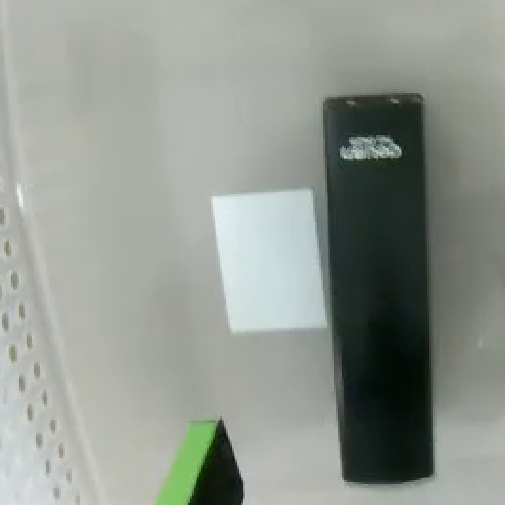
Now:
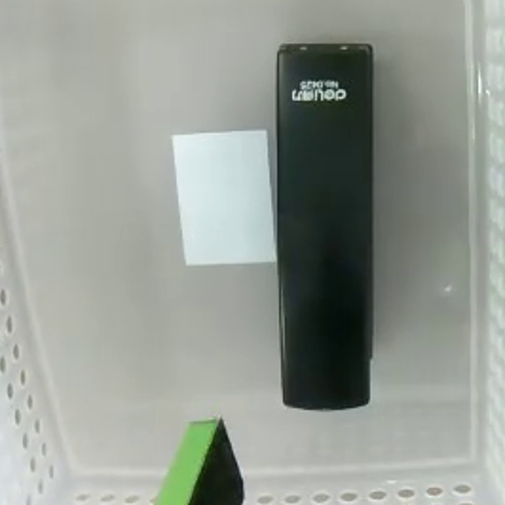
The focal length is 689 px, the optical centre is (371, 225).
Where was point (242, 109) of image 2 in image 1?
[284, 166]
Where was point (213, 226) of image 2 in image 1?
[258, 291]
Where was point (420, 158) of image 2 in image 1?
[476, 212]
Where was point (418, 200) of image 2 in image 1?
[475, 256]
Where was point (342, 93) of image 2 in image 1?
[397, 150]
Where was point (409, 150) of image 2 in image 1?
[463, 204]
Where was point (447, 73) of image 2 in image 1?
[501, 120]
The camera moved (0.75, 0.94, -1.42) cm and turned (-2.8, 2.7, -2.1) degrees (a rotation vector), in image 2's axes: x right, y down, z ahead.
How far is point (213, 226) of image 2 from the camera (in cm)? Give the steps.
In image 1: (258, 291)
Lens distortion: small
Corrected for the turn = (258, 291) rotated by (2.8, -2.7, 2.1) degrees = (223, 253)
Shift in y = 253 - 226 = 27 px
Pixels from centre = 253 - 225 = 28 px
Depth = (focal length * move down - pixels from centre * move ahead) / shift = (689 * 0.94 - 28 * (-1.42)) / 27 = (647.66 - (-39.76)) / 27 = 687.42 / 27 = 25.5 cm
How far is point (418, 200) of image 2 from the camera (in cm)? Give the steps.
In image 1: (475, 256)
Lens distortion: small
Corrected for the turn = (475, 256) rotated by (2.8, -2.7, 2.1) degrees = (441, 225)
Shift in y = 225 - 200 = 25 px
Pixels from centre = 225 - 225 = 0 px
Depth = (focal length * move down - pixels from centre * move ahead) / shift = (689 * 0.94 - 0 * (-1.42)) / 25 = (647.66 - 0) / 25 = 647.66 / 25 = 25.9 cm
